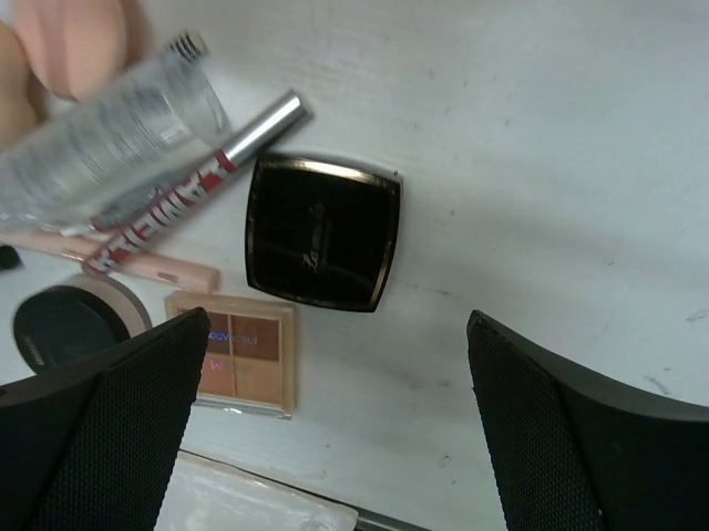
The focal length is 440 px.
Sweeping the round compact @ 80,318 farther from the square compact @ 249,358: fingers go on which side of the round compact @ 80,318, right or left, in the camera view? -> right
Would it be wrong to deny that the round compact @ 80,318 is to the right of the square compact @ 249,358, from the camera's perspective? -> no
